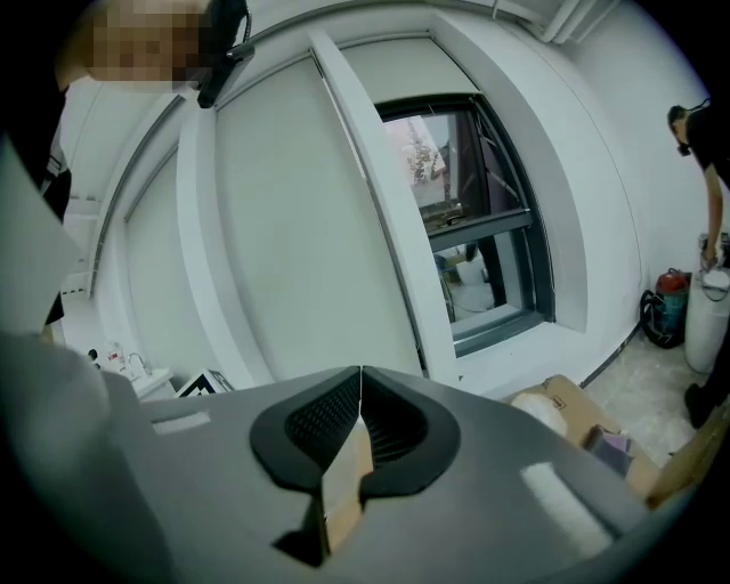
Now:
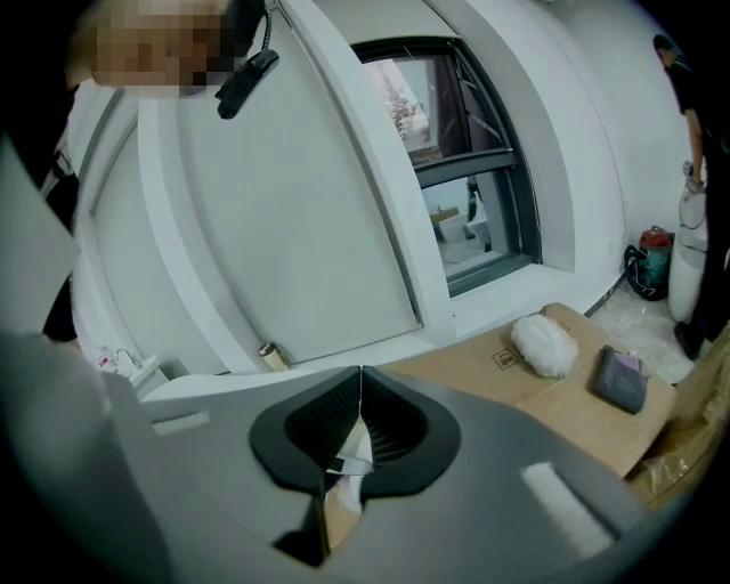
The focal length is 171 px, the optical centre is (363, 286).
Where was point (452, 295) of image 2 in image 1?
[459, 355]
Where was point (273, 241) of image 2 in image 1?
[296, 288]
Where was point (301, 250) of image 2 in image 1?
[321, 300]
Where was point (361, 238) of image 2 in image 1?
[377, 297]
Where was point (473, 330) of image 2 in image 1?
[476, 394]
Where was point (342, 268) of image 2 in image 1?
[357, 322]
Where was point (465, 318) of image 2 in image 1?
[470, 380]
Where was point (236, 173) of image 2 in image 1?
[269, 219]
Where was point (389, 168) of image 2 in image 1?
[410, 244]
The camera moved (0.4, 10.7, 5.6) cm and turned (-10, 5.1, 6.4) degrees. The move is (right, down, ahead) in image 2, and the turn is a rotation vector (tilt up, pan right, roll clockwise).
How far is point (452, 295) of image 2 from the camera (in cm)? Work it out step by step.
In image 1: (459, 355)
Lens distortion: too large to triangulate
Depth ≈ 86.9 cm
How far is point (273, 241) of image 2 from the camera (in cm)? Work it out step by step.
In image 1: (296, 288)
Lens distortion: too large to triangulate
Depth ≈ 66.2 cm
